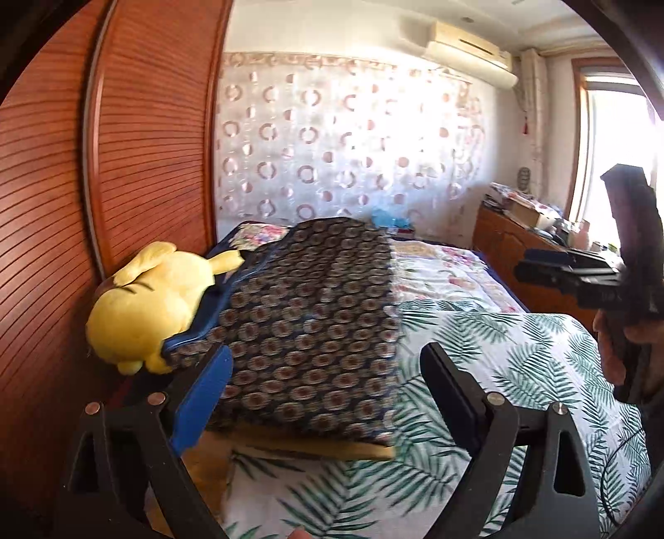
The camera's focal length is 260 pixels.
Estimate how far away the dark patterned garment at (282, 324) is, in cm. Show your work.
Real size ≈ 14.9 cm
Endpoints: (218, 320), (399, 334)
Size in the image = √((399 - 218)² + (334 - 320)²) = 182 px
Depth = focal length · real size / size in the image = 260 · 14.9 / 182 = 21.3 cm
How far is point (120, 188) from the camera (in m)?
0.444
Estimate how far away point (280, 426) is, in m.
0.141
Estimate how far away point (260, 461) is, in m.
0.163
